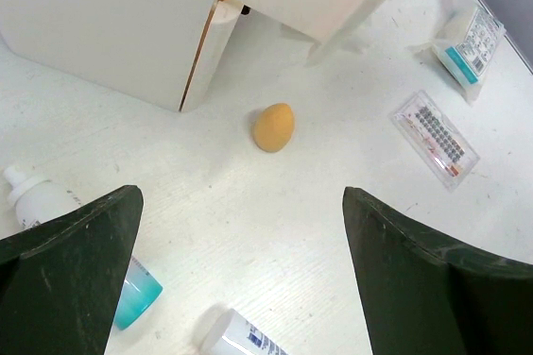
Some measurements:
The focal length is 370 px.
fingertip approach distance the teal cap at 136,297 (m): 0.01
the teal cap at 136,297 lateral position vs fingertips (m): 0.08 to the left
